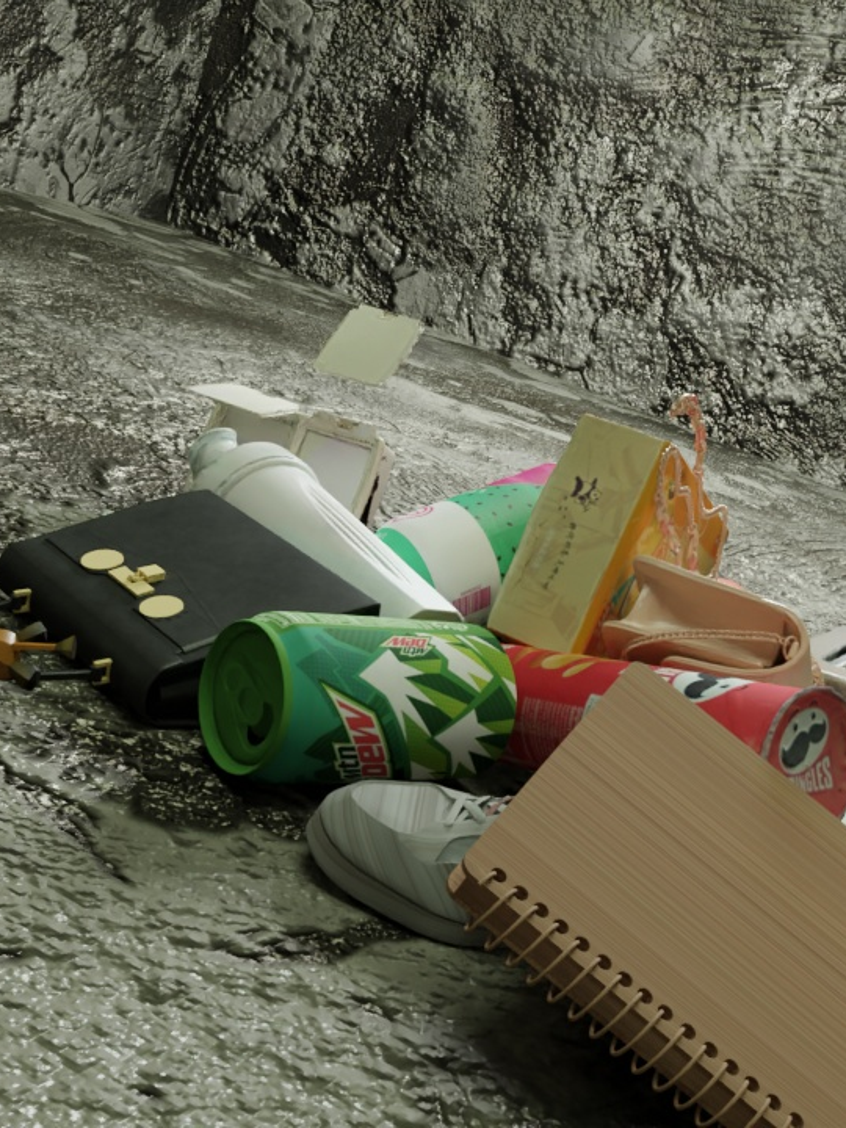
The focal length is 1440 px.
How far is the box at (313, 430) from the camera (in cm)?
107.3
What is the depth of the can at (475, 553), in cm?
99.3
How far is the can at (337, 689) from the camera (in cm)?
72.2
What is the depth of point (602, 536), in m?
0.883
